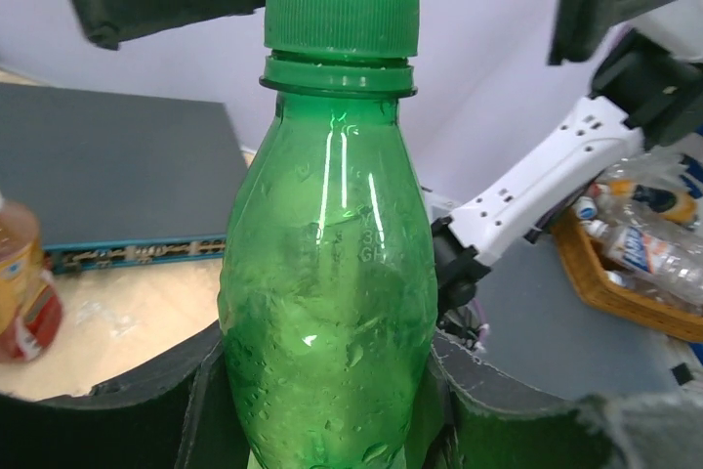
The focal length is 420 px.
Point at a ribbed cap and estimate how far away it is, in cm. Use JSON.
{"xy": [359, 28], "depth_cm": 7.2}
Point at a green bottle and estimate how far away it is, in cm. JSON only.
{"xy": [327, 297], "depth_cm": 8.1}
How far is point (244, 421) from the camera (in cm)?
10.1
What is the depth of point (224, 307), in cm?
9.3
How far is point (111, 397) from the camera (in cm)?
6.5
